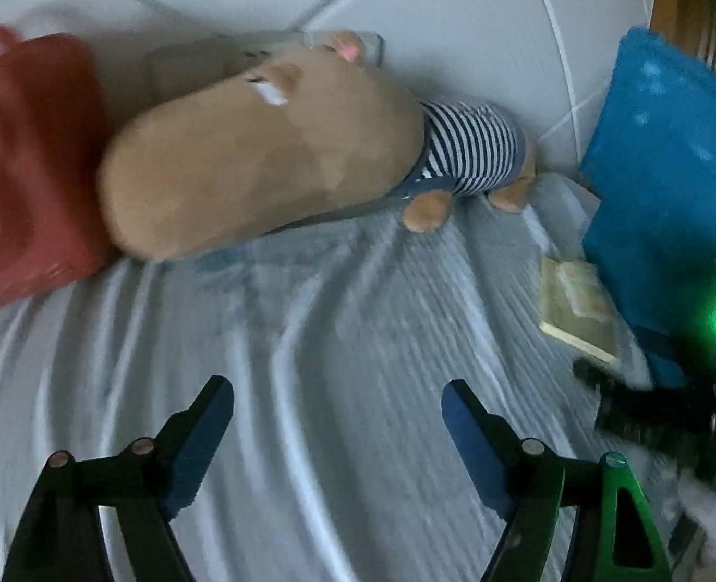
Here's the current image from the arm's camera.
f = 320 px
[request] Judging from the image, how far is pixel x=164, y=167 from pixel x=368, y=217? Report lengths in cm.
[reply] 20.6 cm
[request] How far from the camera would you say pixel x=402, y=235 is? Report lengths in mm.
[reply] 315 mm
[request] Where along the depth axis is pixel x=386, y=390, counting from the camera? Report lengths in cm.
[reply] 21.4 cm
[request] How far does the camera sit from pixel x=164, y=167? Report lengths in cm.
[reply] 17.8 cm
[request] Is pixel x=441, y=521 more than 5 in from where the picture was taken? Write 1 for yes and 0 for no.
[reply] 1
